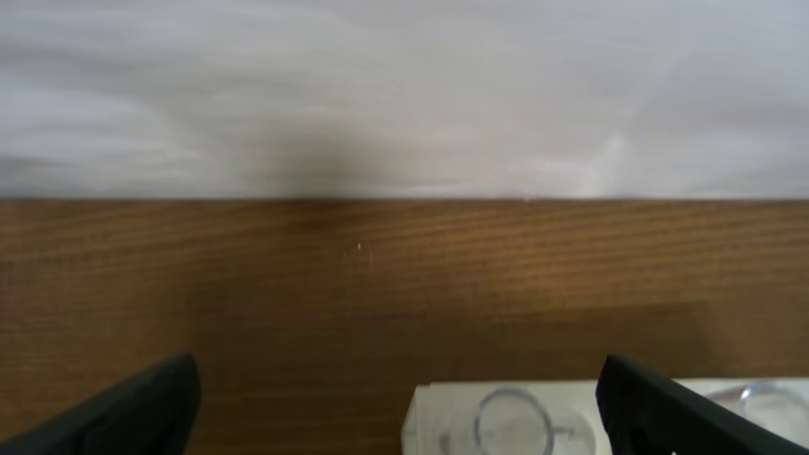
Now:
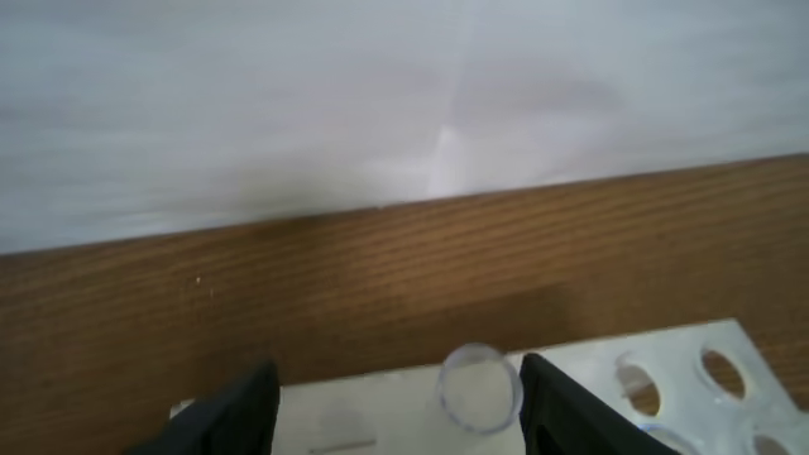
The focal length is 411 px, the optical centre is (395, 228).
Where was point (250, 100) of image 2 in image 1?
[450, 89]
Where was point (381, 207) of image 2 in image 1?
[527, 200]
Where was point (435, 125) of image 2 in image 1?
[611, 130]
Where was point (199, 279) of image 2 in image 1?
[359, 246]
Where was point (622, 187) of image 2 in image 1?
[779, 211]
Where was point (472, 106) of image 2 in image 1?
[654, 115]
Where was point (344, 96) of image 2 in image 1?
[536, 94]
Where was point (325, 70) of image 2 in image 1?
[529, 68]
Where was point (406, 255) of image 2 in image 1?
[552, 251]
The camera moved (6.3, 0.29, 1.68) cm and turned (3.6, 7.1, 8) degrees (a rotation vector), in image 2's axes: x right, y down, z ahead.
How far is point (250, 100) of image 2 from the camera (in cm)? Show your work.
In image 1: (450, 89)
Lens distortion: small
With the camera's turn undone = (450, 89) rotated by (-3.6, -7.1, -8) degrees = (381, 115)
Shift in x = 381 - 250 = 131 px
Pixels from centre = 381 - 395 = -14 px
Depth = (focal length × move right - pixels from centre × move ahead) / shift = (411 × 6.3 - (-14) × 1.68) / 131 = (2589.3 - (-23.52)) / 131 = 2612.82 / 131 = 19.9 cm
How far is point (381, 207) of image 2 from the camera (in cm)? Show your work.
In image 1: (527, 200)
Lens distortion: small
With the camera's turn undone = (527, 200) rotated by (-3.6, -7.1, -8) degrees = (469, 212)
Shift in x = 469 - 381 = 88 px
Pixels from centre = 469 - 395 = 74 px
Depth = (focal length × move right - pixels from centre × move ahead) / shift = (411 × 6.3 - 74 × 1.68) / 88 = (2589.3 - 124.32) / 88 = 2464.98 / 88 = 28.0 cm
